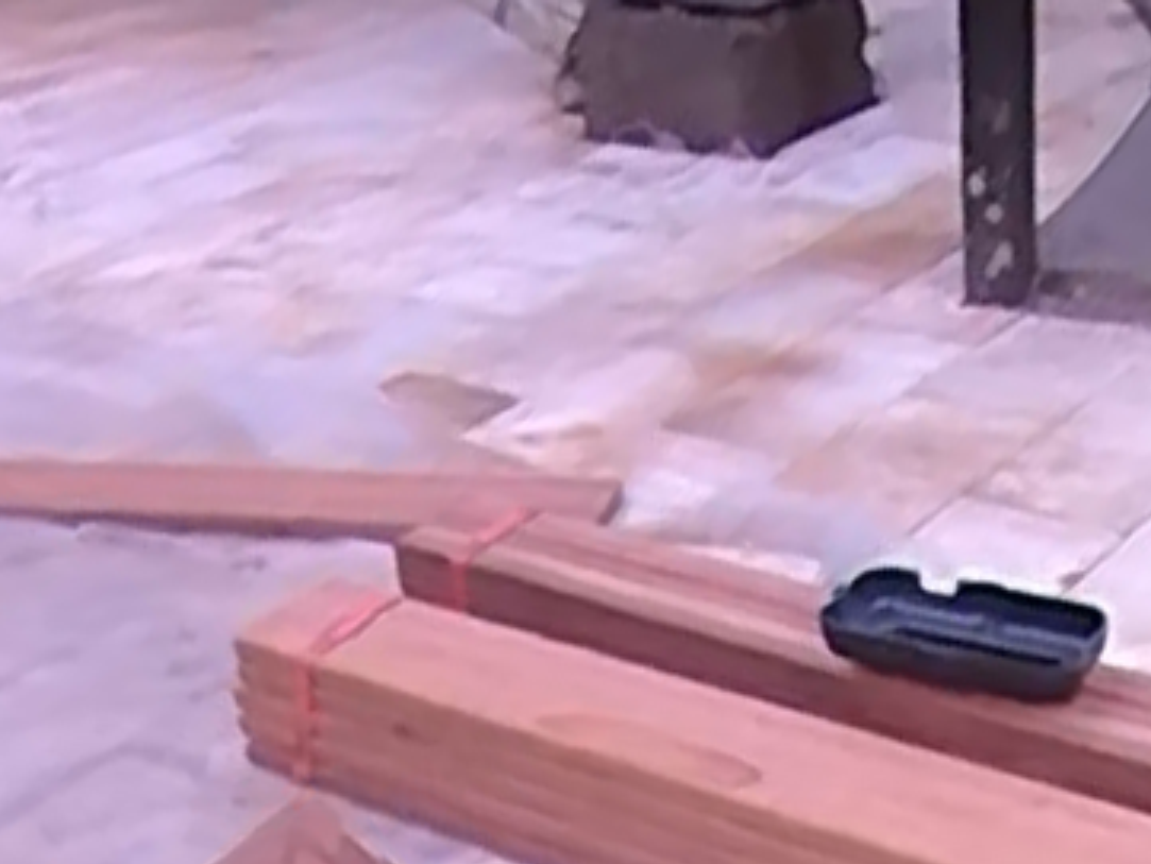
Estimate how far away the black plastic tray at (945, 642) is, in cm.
82.4
